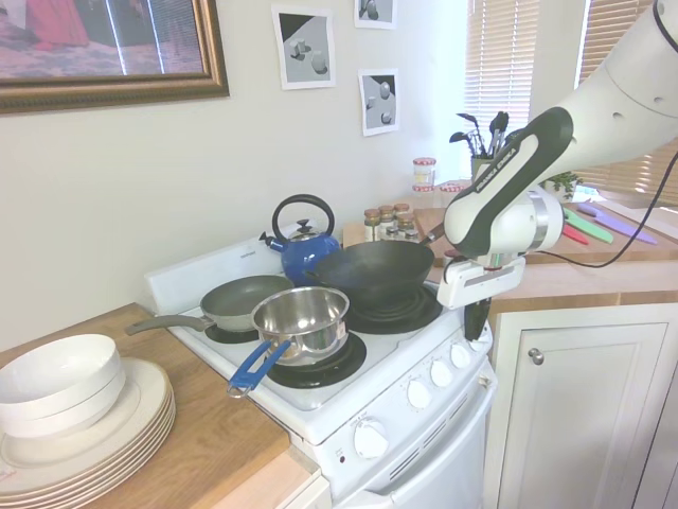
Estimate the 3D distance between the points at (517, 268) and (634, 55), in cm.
46.4
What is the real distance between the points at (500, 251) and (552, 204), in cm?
10.2
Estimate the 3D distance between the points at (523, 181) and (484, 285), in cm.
30.0
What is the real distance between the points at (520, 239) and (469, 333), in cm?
28.0
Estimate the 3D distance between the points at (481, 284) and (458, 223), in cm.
20.1
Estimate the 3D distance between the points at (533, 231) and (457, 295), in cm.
18.0
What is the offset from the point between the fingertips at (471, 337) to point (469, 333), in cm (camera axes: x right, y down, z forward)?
-0.7, -1.0, -1.0
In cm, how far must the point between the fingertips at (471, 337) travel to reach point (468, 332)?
1.7
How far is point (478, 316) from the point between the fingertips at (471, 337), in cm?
5.8
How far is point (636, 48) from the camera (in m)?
0.396
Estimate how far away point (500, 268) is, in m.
0.752
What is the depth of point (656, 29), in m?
0.378
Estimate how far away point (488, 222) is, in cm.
57.2
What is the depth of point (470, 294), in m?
0.752
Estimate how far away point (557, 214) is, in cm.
61.1
